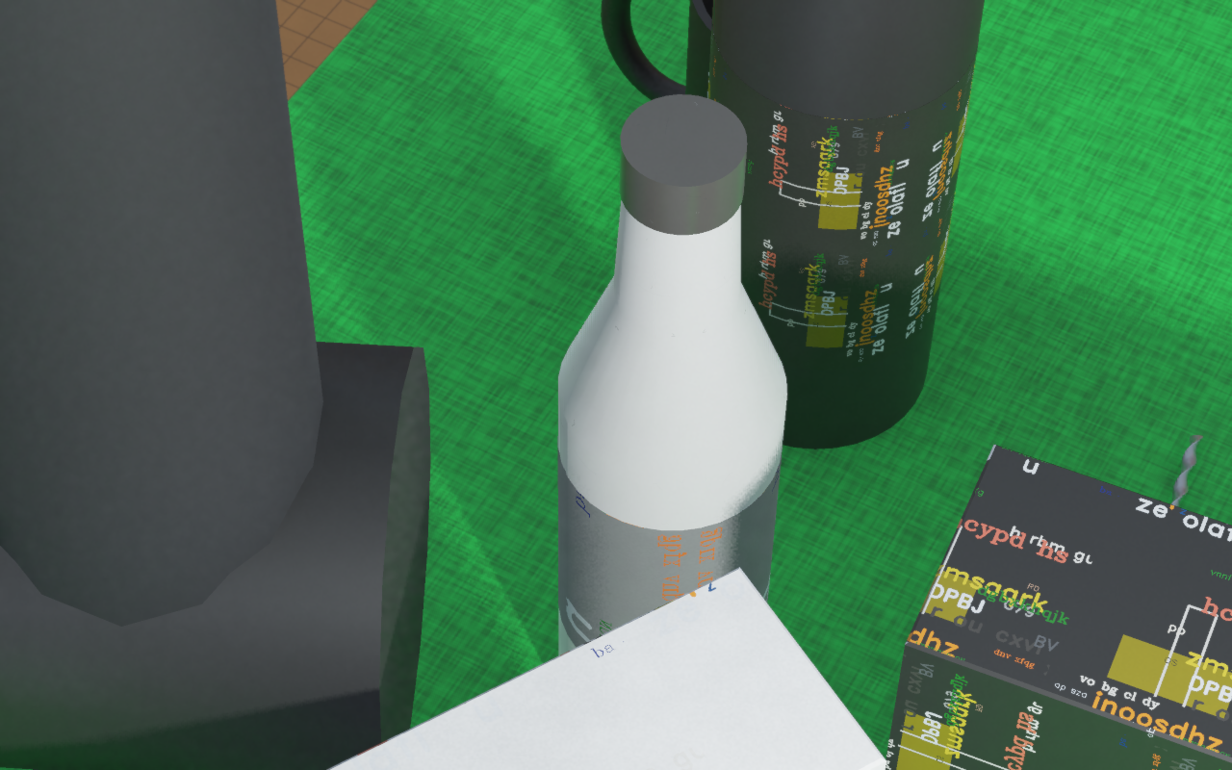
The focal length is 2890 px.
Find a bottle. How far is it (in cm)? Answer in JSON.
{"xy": [668, 388], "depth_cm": 72.2}
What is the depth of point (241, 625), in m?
0.61
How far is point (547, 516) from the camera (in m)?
0.90
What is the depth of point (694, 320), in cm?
71.0
